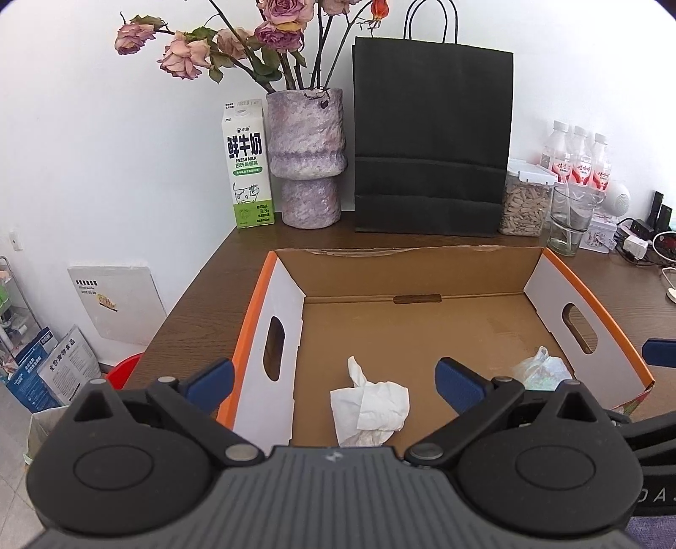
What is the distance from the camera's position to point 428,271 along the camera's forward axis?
1.180ft

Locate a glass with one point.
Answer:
(568, 220)

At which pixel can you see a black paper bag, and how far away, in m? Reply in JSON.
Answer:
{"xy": [431, 139], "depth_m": 0.449}

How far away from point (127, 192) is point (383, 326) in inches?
28.59

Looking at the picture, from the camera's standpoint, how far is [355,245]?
0.51 m

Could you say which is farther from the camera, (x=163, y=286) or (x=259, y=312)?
(x=163, y=286)

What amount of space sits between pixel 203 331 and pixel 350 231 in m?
0.31

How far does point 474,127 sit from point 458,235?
0.627 feet

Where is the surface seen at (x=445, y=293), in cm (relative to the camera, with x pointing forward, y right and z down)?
(37.7, 13.7, 1.4)

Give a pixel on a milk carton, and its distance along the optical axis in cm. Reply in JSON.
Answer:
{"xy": [249, 169], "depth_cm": 51.9}

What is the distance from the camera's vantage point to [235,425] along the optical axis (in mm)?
171

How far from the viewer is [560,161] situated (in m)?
0.47

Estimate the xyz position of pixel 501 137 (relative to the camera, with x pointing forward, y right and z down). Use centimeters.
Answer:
(41.7, 26.7, -23.2)

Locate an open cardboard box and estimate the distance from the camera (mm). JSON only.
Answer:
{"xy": [423, 270], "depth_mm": 359}

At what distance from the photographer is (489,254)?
1.124 feet

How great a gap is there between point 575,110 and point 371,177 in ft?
1.61

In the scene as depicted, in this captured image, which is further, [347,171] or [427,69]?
[347,171]

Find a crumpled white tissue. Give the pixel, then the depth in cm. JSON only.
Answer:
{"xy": [370, 408], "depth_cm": 22.0}

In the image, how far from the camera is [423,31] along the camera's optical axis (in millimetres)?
414

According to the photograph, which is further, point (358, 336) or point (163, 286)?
point (163, 286)

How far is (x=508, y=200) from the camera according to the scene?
0.49m

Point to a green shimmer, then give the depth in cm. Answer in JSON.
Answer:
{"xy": [541, 368], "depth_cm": 19.8}

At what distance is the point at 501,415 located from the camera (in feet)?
0.24
